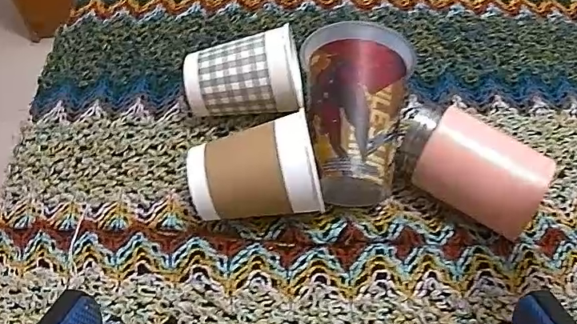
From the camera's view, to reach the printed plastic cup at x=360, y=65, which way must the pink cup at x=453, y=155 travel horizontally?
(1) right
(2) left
(2)
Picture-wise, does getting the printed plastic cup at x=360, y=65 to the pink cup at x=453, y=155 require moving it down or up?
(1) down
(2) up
(1)
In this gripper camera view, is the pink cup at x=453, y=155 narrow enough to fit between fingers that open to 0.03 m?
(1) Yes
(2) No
(2)
